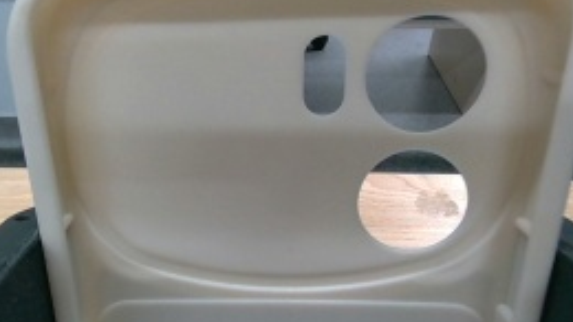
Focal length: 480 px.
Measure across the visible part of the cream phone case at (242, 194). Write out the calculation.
Real size ≈ 8.3 cm
Edge pixels: (34, 194), (565, 194)
Apparent size = 565 − 34 = 531 px
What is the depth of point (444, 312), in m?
0.08
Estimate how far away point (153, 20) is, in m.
0.07
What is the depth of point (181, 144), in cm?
8.0
